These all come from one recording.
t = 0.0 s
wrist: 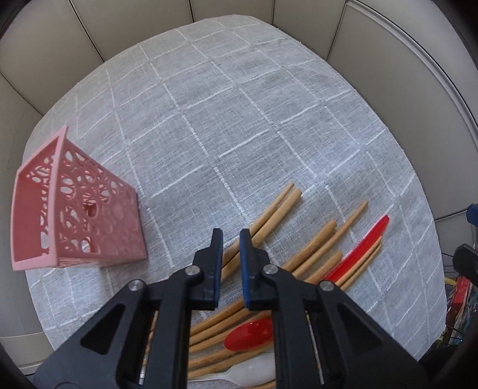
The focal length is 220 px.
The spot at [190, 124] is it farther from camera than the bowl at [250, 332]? yes
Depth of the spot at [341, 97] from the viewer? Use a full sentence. The distance between the camera and the spot at [341, 97] comes out to 7.1 inches.
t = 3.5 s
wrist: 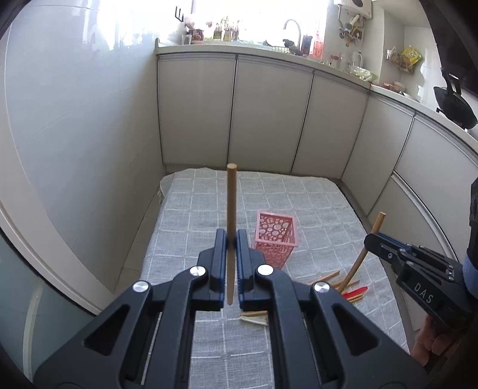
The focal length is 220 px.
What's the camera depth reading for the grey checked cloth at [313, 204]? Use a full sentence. Relative to the camera, the grey checked cloth at [313, 204] sits at a depth of 20.4 inches.
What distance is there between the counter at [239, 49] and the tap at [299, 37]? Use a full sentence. The actual distance between the counter at [239, 49] and the tap at [299, 37] is close to 24.6 inches.
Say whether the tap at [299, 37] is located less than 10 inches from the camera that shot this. no
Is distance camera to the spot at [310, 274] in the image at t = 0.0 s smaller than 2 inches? no
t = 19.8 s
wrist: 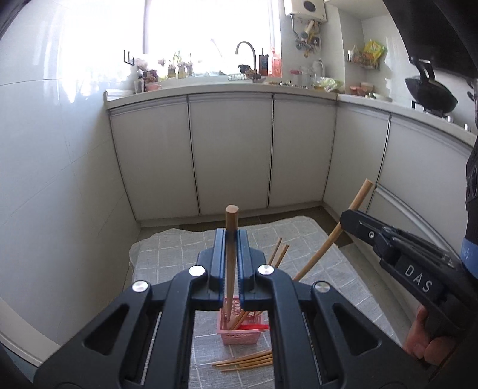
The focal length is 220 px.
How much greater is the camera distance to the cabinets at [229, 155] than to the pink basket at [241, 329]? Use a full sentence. The cabinets at [229, 155] sit deeper in the scene than the pink basket at [241, 329], by 25.5 inches.
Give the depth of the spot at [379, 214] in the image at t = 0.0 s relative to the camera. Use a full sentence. Seen from the camera, the spot at [379, 214] in the image at t = 0.0 s lies at a depth of 5.4 inches.
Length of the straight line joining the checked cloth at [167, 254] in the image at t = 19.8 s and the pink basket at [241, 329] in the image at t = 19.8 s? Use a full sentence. Measured point to point, the checked cloth at [167, 254] in the image at t = 19.8 s and the pink basket at [241, 329] in the image at t = 19.8 s are 12.3 inches apart.
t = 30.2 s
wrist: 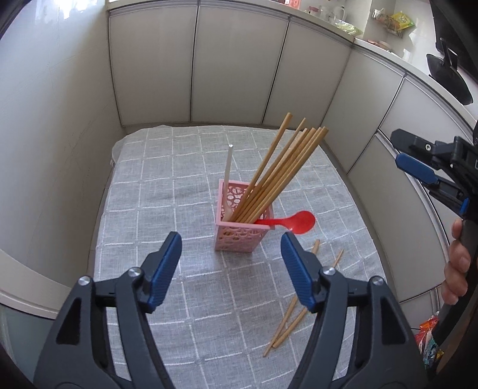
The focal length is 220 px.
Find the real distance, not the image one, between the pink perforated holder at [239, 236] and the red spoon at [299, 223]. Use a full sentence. In the real scene, the pink perforated holder at [239, 236] and the red spoon at [299, 223] are separated by 3.7 inches, point to point.
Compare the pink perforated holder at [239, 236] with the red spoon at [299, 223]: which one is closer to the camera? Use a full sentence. Measured from the camera, the closer of the pink perforated holder at [239, 236] and the red spoon at [299, 223] is the red spoon.
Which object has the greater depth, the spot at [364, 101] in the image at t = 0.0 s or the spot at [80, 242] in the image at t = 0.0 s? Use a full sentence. Between the spot at [364, 101] in the image at t = 0.0 s and the spot at [80, 242] in the image at t = 0.0 s, the one lying at greater depth is the spot at [364, 101] in the image at t = 0.0 s.
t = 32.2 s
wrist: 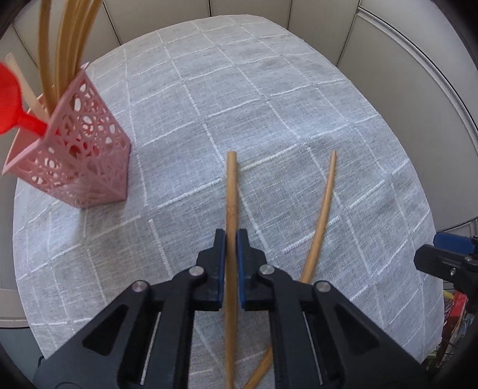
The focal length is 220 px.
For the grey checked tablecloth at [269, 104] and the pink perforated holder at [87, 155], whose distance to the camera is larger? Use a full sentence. Of the two, the grey checked tablecloth at [269, 104] and the pink perforated holder at [87, 155], the farther is the grey checked tablecloth.
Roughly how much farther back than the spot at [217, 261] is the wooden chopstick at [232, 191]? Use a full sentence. The extra depth of the wooden chopstick at [232, 191] over the spot at [217, 261] is 2.1 inches.
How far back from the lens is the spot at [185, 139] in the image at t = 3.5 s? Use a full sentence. Looking through the camera, the spot at [185, 139] in the image at t = 3.5 s is about 37.6 inches away.
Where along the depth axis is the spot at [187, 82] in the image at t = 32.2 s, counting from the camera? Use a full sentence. Looking through the camera, the spot at [187, 82] in the image at t = 32.2 s is about 7.4 inches away.
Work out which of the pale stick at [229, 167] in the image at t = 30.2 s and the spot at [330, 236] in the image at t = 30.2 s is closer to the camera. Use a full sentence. Of the pale stick at [229, 167] in the image at t = 30.2 s and the spot at [330, 236] in the image at t = 30.2 s, nearest the camera position is the pale stick at [229, 167] in the image at t = 30.2 s.
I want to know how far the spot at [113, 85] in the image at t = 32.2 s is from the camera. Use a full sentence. The spot at [113, 85] in the image at t = 32.2 s lies at roughly 7.9 inches from the camera.
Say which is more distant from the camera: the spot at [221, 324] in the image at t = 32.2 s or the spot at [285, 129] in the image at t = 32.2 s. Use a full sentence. Of the spot at [221, 324] in the image at t = 32.2 s and the spot at [285, 129] in the image at t = 32.2 s, the one farther from the camera is the spot at [285, 129] in the image at t = 32.2 s.
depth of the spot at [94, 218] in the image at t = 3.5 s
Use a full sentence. The spot at [94, 218] in the image at t = 3.5 s appears at a camera distance of 17.1 inches.
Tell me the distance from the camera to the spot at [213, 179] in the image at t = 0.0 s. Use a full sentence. The estimated depth of the spot at [213, 179] in the image at t = 0.0 s from the camera is 6.3 inches.
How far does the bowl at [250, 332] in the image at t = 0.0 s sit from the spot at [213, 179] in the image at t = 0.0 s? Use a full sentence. The direct distance between the spot at [213, 179] in the image at t = 0.0 s and the bowl at [250, 332] in the image at t = 0.0 s works out to 5.1 inches.
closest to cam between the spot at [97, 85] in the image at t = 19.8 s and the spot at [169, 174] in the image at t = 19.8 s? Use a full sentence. Measured from the camera, the closer of the spot at [97, 85] in the image at t = 19.8 s and the spot at [169, 174] in the image at t = 19.8 s is the spot at [97, 85] in the image at t = 19.8 s.
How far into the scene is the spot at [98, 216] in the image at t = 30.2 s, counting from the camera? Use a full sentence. The distance from the camera to the spot at [98, 216] in the image at t = 30.2 s is 23.0 inches.
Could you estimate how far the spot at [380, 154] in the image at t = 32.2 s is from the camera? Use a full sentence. The z-distance from the camera to the spot at [380, 154] in the image at t = 32.2 s is 5.7 inches.
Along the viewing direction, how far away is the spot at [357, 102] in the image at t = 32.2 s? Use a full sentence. The range from the camera to the spot at [357, 102] in the image at t = 32.2 s is 6.8 inches.
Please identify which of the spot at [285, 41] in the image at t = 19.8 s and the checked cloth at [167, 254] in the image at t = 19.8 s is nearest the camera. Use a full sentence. Of the spot at [285, 41] in the image at t = 19.8 s and the checked cloth at [167, 254] in the image at t = 19.8 s, the shallower in depth is the checked cloth at [167, 254] in the image at t = 19.8 s.
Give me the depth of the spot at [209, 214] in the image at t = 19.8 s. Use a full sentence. Relative to the camera, the spot at [209, 214] in the image at t = 19.8 s sits at a depth of 39.5 inches.
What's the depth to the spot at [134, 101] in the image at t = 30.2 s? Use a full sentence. The spot at [134, 101] in the image at t = 30.2 s is at a depth of 29.0 inches.
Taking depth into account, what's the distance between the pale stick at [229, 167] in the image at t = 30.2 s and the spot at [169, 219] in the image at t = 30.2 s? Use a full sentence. The vector from the pale stick at [229, 167] in the image at t = 30.2 s to the spot at [169, 219] in the image at t = 30.2 s has a length of 6.0 inches.
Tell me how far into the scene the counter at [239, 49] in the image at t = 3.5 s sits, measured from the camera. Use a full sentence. The distance from the camera to the counter at [239, 49] in the image at t = 3.5 s is 26.1 inches.
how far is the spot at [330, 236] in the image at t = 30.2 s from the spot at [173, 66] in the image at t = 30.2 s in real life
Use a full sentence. The actual distance between the spot at [173, 66] in the image at t = 30.2 s and the spot at [330, 236] in the image at t = 30.2 s is close to 32.7 inches.
